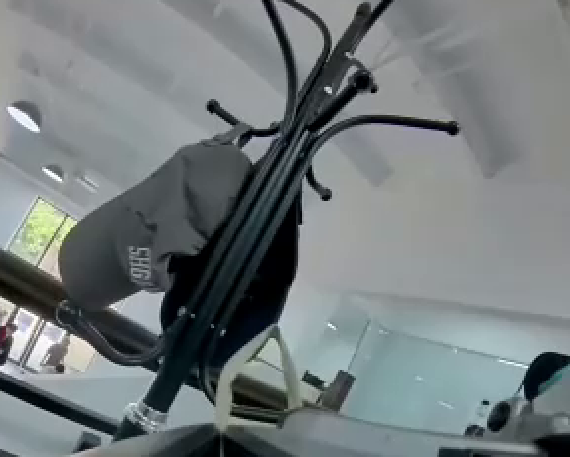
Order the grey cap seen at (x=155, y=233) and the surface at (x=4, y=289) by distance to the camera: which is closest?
grey cap seen at (x=155, y=233)

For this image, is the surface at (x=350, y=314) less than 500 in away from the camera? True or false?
true

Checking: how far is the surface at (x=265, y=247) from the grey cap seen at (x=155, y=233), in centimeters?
12.5

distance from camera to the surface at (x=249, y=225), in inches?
13.3

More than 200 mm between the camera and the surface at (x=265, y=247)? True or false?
true

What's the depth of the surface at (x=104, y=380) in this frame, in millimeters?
1666

